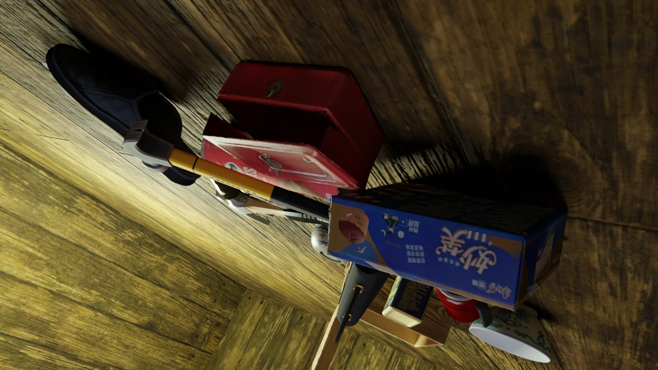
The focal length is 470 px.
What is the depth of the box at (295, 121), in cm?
51.5
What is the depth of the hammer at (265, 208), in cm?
94.0
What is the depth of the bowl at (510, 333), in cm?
87.3
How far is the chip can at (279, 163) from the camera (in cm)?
64.8
